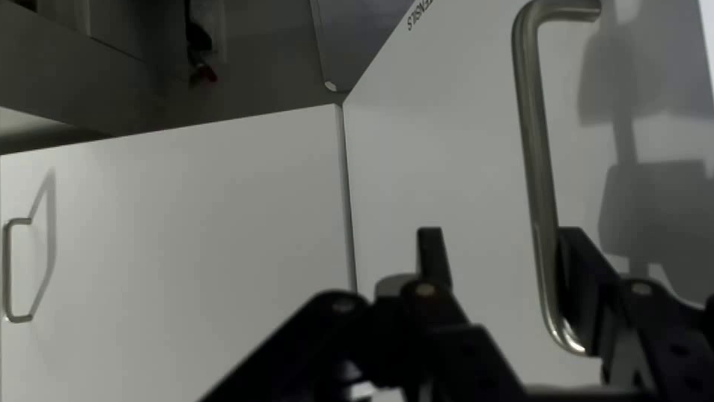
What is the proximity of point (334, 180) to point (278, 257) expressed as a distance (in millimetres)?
90

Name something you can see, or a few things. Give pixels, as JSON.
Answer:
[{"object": "handle", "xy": [534, 120]}]

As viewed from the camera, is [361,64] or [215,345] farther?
[361,64]

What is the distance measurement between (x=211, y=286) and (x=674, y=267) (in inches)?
17.42

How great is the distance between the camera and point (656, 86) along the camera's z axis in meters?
0.19

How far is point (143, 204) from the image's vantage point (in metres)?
0.58

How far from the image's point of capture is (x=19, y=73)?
0.59m

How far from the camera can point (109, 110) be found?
70.0cm

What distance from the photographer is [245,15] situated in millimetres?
947

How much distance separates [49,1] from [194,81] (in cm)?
31.3

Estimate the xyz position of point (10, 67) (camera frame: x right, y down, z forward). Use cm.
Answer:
(-34.9, -13.5, 58.3)

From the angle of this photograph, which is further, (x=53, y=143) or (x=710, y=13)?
(x=53, y=143)

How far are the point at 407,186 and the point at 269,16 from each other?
637 millimetres

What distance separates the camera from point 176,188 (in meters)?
0.57

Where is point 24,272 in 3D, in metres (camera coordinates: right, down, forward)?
(-0.363, 0.079, 0.629)

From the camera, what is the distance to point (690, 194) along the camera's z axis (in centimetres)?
17.4

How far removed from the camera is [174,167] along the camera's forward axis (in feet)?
1.88

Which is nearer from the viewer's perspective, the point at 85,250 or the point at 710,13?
the point at 710,13
